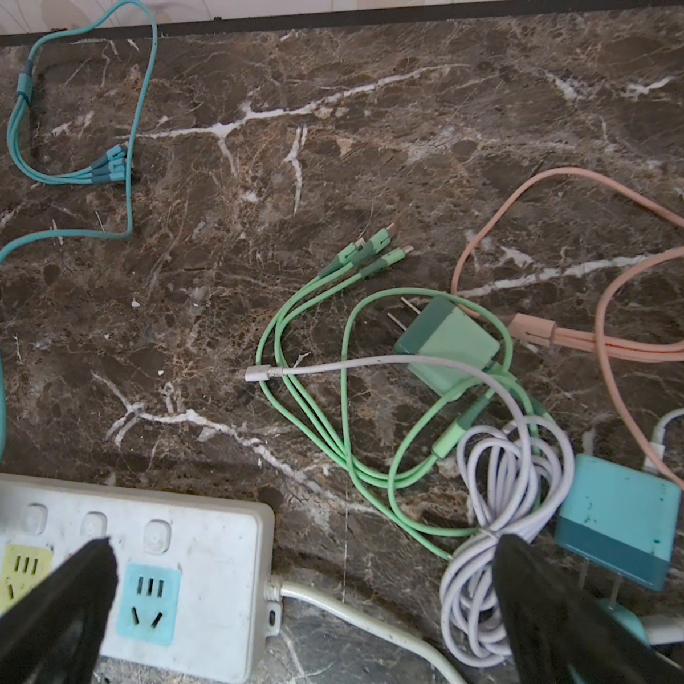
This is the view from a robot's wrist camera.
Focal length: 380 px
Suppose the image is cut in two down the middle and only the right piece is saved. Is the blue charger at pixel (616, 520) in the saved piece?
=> Yes.
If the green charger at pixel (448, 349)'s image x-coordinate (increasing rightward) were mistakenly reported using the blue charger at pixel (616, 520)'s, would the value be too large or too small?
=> Too large.
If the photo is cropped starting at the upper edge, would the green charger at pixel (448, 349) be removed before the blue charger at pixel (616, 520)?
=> Yes.
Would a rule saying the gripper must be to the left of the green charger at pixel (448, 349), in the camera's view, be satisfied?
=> Yes.
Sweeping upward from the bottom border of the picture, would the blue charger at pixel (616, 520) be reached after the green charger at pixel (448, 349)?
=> No.
